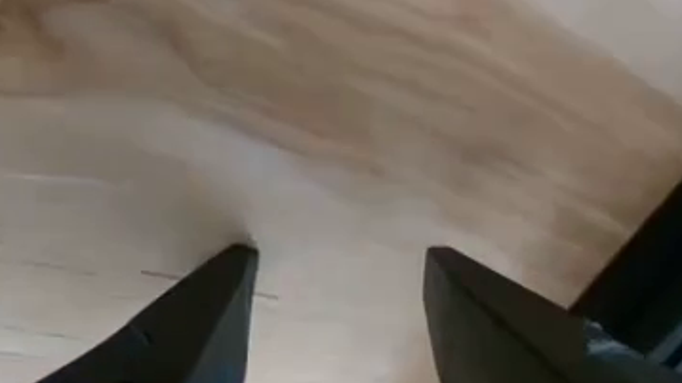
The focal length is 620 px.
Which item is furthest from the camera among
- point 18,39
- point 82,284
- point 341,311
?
point 341,311

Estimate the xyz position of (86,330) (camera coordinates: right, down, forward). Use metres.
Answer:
(-0.041, 0.022, 0.096)

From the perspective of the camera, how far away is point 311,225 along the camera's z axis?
0.330 ft

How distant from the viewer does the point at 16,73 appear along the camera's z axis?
6.9cm

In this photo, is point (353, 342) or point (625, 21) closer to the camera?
point (625, 21)

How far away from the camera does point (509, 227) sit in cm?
11.9

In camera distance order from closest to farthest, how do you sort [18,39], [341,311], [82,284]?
[18,39] < [82,284] < [341,311]

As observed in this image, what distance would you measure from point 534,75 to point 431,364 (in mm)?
67

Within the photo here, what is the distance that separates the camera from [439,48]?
0.090 meters

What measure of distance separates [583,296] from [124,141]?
10.2 centimetres

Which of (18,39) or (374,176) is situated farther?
(374,176)

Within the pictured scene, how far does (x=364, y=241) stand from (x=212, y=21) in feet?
0.158

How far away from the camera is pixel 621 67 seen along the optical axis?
10.6cm

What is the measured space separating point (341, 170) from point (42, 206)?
0.044m

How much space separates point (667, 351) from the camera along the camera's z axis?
132 millimetres

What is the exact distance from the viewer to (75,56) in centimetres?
7.1

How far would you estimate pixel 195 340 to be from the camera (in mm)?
68

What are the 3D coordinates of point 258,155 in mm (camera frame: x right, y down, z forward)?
(-12, -5, 89)

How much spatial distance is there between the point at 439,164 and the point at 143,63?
5.1 centimetres

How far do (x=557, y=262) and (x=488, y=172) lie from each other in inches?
1.24

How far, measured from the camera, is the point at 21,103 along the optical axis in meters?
0.072

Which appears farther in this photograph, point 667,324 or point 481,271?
point 667,324

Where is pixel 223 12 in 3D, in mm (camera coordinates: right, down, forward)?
(-15, -23, 75)
